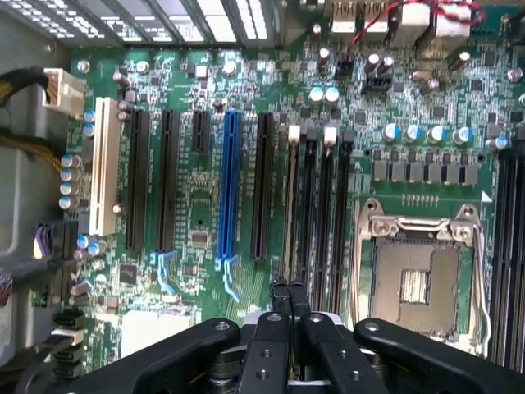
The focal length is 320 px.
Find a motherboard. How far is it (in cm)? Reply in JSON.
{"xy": [230, 171], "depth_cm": 19.8}
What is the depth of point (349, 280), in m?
0.20
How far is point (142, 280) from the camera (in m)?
0.21
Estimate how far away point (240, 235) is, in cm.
20.6
